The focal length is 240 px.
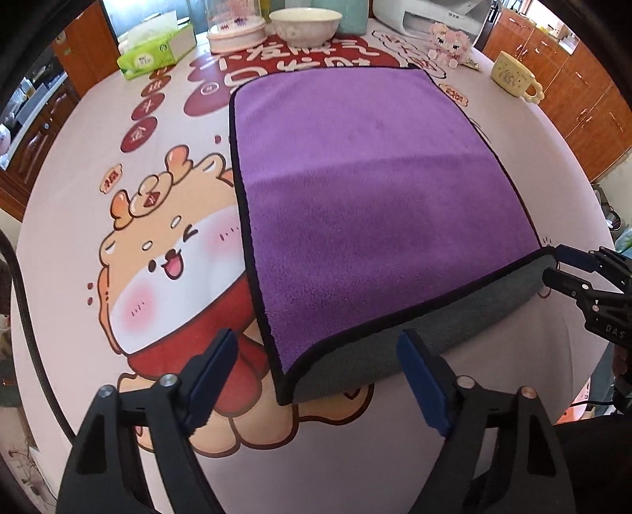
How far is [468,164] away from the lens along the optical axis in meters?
0.201

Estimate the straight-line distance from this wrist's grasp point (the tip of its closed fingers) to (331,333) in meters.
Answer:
0.022

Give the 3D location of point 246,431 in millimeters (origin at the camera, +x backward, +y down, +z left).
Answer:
(-133, 111, 46)

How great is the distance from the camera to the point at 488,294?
148 mm

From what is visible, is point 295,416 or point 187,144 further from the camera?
point 187,144

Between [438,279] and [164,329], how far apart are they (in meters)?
0.205

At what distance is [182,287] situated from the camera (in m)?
0.159

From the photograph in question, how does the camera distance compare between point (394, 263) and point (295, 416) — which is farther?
point (394, 263)

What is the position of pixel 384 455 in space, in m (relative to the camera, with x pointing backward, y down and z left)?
(-0.130, 0.134, -0.050)

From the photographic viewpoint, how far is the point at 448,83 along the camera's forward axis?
261 millimetres

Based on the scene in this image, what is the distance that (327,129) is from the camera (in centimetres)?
20.0

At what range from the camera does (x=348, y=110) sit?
0.691ft

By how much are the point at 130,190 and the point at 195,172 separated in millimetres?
77

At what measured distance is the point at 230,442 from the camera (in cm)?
12.9

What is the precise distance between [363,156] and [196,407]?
0.208 metres

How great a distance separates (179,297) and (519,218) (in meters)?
0.328

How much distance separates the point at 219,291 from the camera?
159mm

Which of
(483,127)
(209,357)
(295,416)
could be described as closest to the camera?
(209,357)

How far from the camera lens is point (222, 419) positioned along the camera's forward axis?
0.134m

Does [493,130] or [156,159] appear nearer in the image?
[156,159]

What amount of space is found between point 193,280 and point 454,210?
0.217m

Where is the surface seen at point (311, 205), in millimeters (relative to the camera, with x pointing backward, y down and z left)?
(-175, -46, 3)

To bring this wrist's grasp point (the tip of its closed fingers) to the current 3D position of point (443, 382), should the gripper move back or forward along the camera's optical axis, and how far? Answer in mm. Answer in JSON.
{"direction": "back", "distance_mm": 60}

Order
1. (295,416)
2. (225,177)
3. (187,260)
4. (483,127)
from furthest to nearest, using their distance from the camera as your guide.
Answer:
(483,127), (225,177), (187,260), (295,416)

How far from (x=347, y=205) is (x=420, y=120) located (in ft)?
0.502

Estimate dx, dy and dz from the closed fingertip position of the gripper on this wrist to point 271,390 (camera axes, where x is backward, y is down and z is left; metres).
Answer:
(-0.012, 0.045, 0.027)

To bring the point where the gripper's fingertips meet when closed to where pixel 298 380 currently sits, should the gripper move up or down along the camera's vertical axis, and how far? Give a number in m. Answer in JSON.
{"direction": "down", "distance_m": 0.027}
